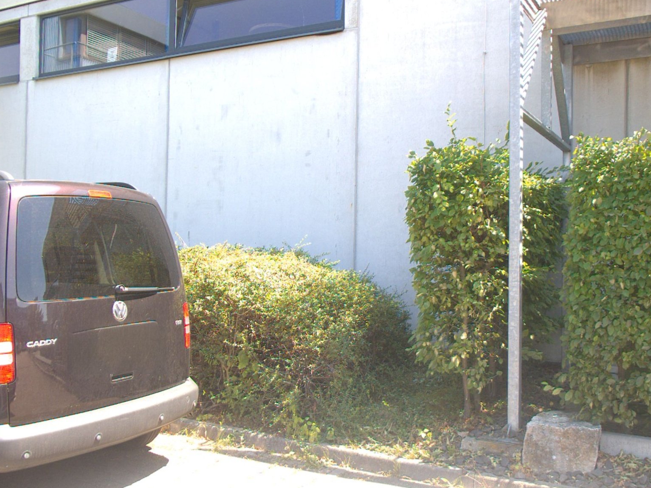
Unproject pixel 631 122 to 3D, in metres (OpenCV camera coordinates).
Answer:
(2.90, -1.09, 6.44)

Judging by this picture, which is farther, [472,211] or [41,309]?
[472,211]

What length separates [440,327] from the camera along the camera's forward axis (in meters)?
5.05

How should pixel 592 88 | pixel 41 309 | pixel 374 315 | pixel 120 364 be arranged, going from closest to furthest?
pixel 41 309 < pixel 120 364 < pixel 374 315 < pixel 592 88

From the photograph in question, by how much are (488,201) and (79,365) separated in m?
2.89

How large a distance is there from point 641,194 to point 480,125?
9.91 feet

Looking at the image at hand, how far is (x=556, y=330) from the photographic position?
5.51 m

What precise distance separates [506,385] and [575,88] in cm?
276

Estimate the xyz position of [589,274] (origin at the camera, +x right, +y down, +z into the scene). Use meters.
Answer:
(1.70, 0.19, 4.38)

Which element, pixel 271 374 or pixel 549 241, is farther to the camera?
pixel 549 241

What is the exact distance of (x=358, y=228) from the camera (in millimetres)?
7851

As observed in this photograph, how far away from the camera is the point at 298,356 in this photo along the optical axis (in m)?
5.38

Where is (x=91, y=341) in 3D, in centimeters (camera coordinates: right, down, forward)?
(-135, 54, 397)

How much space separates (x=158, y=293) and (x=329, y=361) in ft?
5.11

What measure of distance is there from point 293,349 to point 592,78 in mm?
3876

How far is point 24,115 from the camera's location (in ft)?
35.0

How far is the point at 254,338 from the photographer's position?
5.65m

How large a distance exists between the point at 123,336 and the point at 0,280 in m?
0.80

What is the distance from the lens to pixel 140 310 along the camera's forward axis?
419 centimetres

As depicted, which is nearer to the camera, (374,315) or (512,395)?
(512,395)

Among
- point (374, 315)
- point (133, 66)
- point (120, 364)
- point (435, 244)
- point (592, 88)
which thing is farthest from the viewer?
point (133, 66)

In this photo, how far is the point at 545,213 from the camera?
5.44m

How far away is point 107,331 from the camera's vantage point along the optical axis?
4037 millimetres
